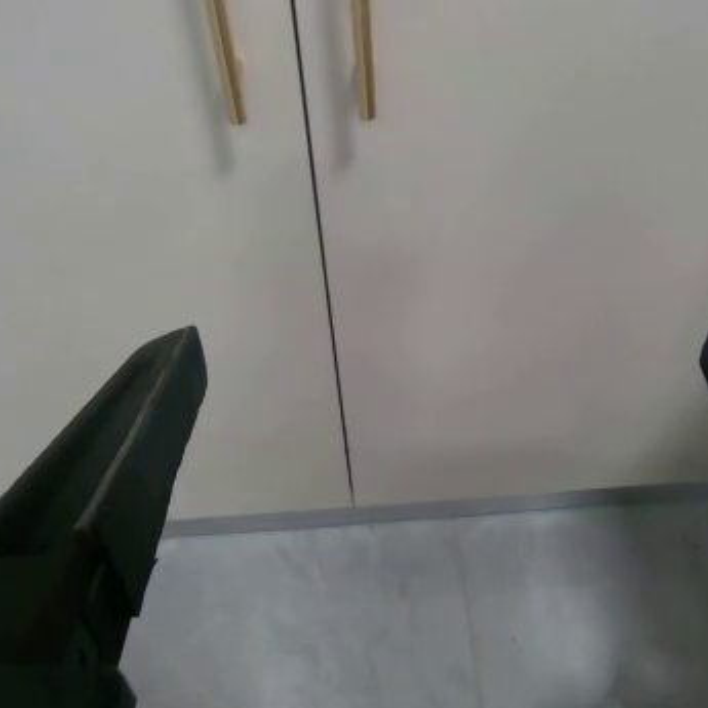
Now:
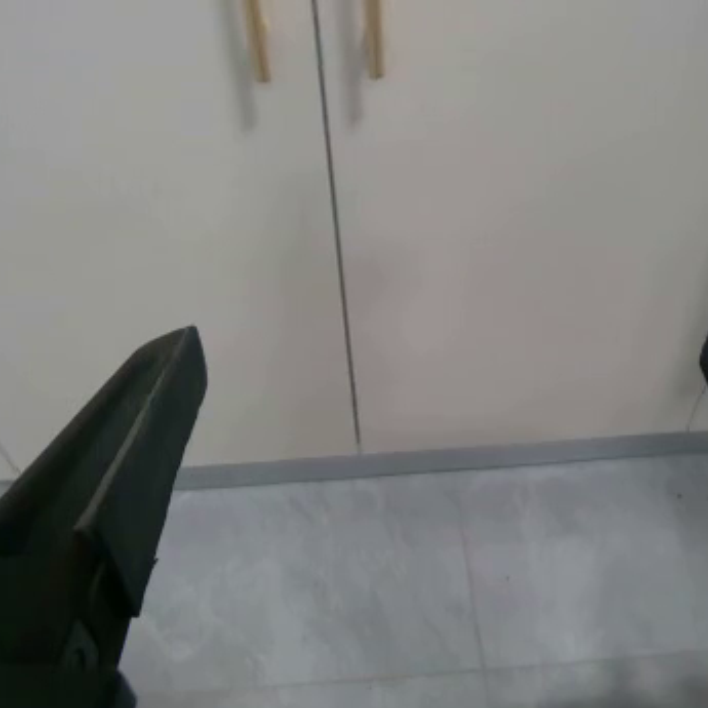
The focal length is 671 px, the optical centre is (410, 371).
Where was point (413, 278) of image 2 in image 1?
[411, 328]
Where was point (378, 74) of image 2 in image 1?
[371, 111]
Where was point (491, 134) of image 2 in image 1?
[499, 176]
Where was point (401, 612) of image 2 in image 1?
[398, 679]
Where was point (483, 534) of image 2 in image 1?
[486, 589]
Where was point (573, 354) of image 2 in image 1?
[586, 404]
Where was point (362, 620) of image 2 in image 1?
[356, 688]
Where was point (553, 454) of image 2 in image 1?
[561, 500]
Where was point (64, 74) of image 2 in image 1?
[10, 113]
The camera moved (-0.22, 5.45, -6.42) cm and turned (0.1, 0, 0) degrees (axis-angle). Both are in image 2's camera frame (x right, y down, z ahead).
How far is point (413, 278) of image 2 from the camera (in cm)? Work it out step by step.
Match in image 1: (411, 328)
Lens distortion: small
Without the rotation = (411, 328) rotated by (-0.1, 0, 0) degrees = (411, 329)
Shift in y = 329 - 278 = 51 px
Pixels from centre = 329 - 371 = -42 px
Depth = (focal length * move down - pixels from centre * move ahead) / shift = (671 * 5.45 - (-42) * (-6.42)) / 51 = (3656.95 - 269.64) / 51 = 3387.31 / 51 = 66.4 cm
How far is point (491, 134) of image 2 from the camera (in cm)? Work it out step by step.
Match in image 1: (499, 176)
Lens distortion: small
Without the rotation = (499, 176) rotated by (-0.1, 0, 0) degrees = (499, 177)
Shift in y = 177 - 134 = 43 px
Pixels from centre = 177 - 371 = -194 px
Depth = (focal length * move down - pixels from centre * move ahead) / shift = (671 * 5.45 - (-194) * (-6.42)) / 43 = (3656.95 - 1245.48) / 43 = 2411.47 / 43 = 56.1 cm
